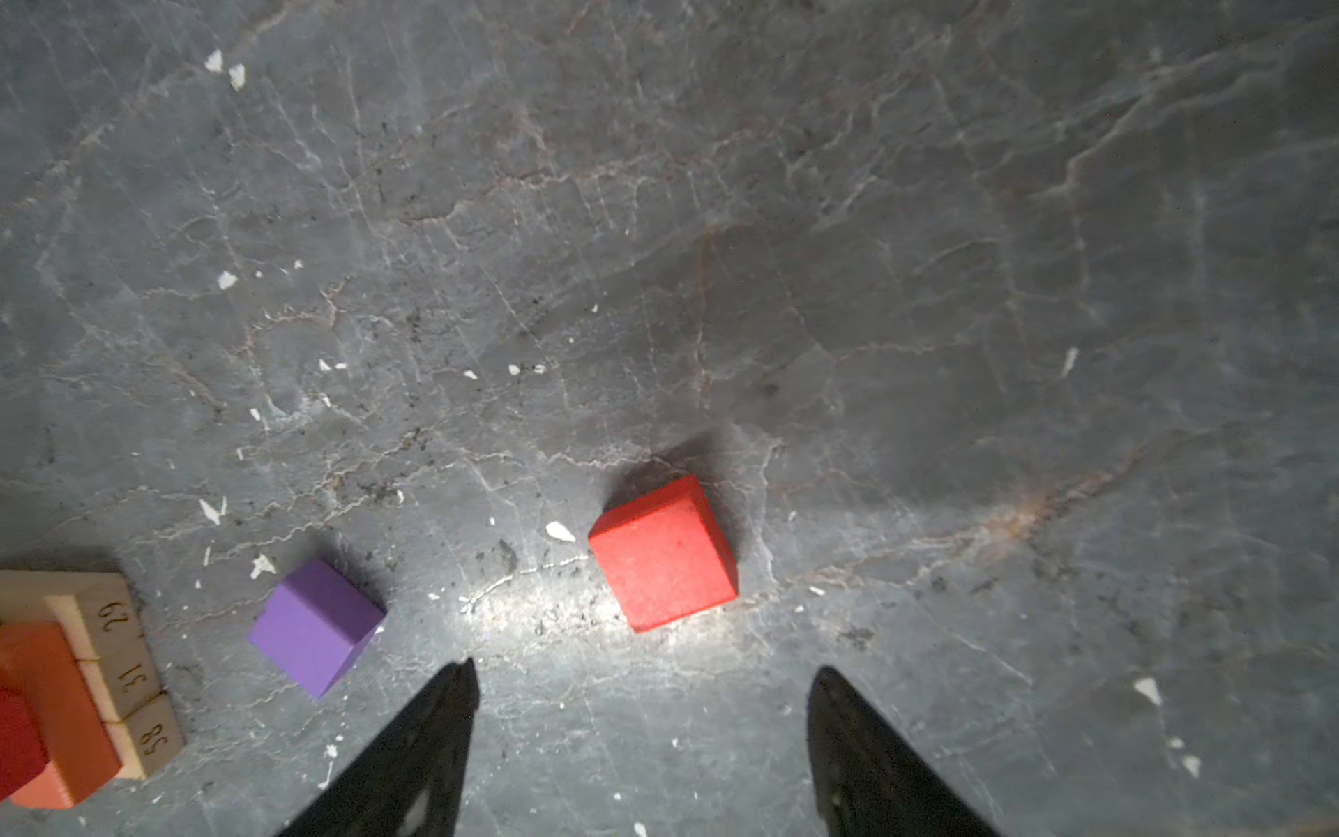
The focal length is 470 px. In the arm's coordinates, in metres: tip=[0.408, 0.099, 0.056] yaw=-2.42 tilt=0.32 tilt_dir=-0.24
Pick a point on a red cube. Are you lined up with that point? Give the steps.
Red cube: at (663, 555)
Spot straight below the gripper: (656, 601)
Gap right in the image ≈ 0.002 m
Gap up in the image ≈ 0.011 m
Image right, in the arm's axes = (cos(yaw), sin(yaw)) = (cos(-2.42), sin(-2.42)) = (-0.751, -0.661)
Image up, in the arm's axes = (-sin(yaw), cos(yaw)) = (0.661, -0.751)
Move = gap right × image right + gap up × image up = 0.002 × (-0.751, -0.661) + 0.011 × (0.661, -0.751) = (0.006, -0.010) m
Target = tip + move = (0.408, 0.099) + (0.006, -0.010) = (0.414, 0.089) m
Distance to move = √(0.006² + (-0.010)²) = 0.012 m
Lined up (within 0.02 m)? 0.012 < 0.02, so yes
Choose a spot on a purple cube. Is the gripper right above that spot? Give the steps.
Purple cube: at (316, 625)
Spot straight below the gripper: (656, 601)
Gap right in the image ≈ -0.105 m
Gap up in the image ≈ -0.019 m
Image right, in the arm's axes = (cos(yaw), sin(yaw)) = (cos(-2.42), sin(-2.42)) = (-0.751, -0.661)
Image up, in the arm's axes = (-sin(yaw), cos(yaw)) = (0.661, -0.751)
Move = gap right × image right + gap up × image up = -0.105 × (-0.751, -0.661) + (-0.019) × (0.661, -0.751) = (0.066, 0.084) m
Target = tip + move = (0.408, 0.099) + (0.066, 0.084) = (0.474, 0.183) m
Distance to move = √(0.066² + 0.084²) = 0.107 m
Lined up (within 0.02 m)? 0.107 ≥ 0.02, so no
